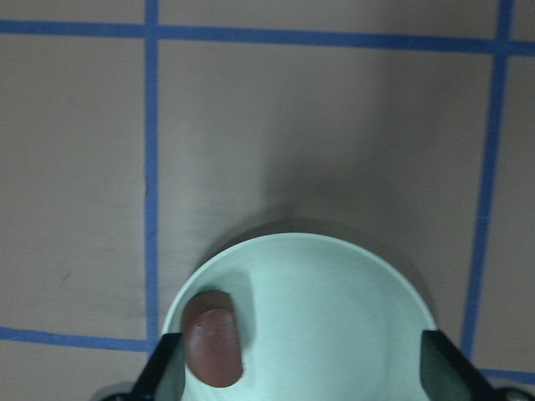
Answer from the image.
I want to know how far the brown bun at [213, 346] is from the camera.
=> In camera coordinates, the brown bun at [213, 346] has a depth of 25.8 cm.
What lateral offset do the fingertips have to make up to be aligned with the brown bun at [213, 346]?
=> Centering the tool tip on the brown bun at [213, 346] calls for a sideways translation of 5.0 cm to the left.
